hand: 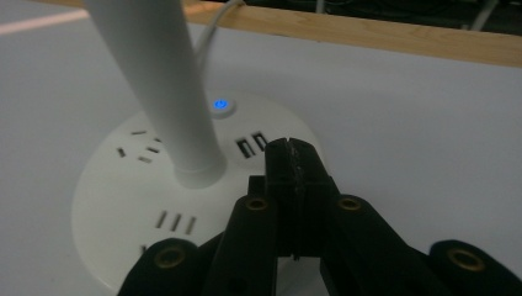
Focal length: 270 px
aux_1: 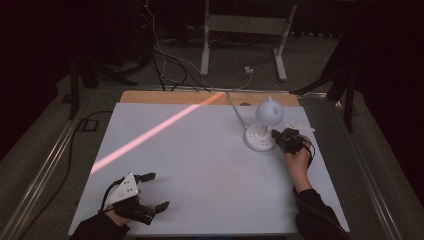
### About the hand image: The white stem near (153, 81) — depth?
Relative to the camera, the white stem near (153, 81) sits at a depth of 76 mm.

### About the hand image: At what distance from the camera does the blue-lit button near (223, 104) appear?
The blue-lit button near (223, 104) sits 150 mm from the camera.

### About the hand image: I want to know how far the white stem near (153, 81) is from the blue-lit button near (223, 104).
From the white stem near (153, 81) to the blue-lit button near (223, 104) it is 75 mm.

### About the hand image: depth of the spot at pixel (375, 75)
Along the camera's viewing axis, the spot at pixel (375, 75) is 214 mm out.

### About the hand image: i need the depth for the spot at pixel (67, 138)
From where the picture was taken, the spot at pixel (67, 138) is about 183 mm away.

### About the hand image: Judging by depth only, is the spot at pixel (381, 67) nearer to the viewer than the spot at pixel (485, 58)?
yes

